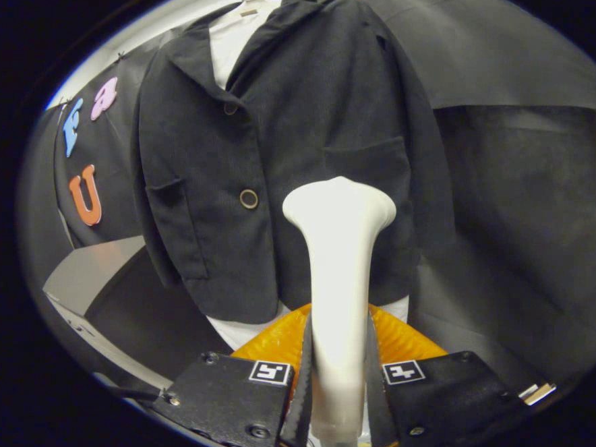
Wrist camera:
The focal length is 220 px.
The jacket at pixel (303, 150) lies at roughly 22.4 centimeters from the camera.
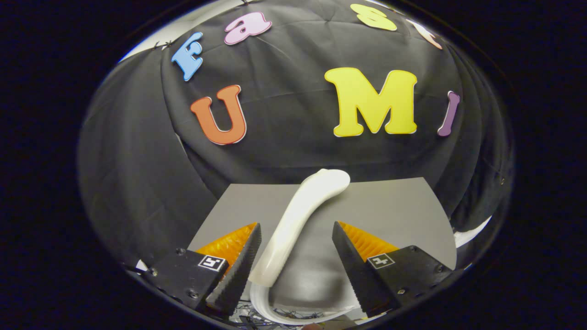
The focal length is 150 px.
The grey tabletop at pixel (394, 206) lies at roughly 21.9 centimeters from the camera.
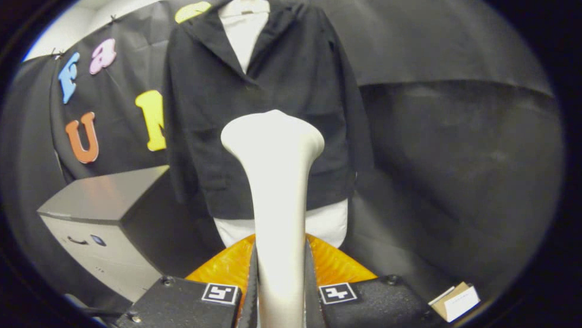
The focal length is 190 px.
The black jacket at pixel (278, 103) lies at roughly 37.6 centimeters from the camera.
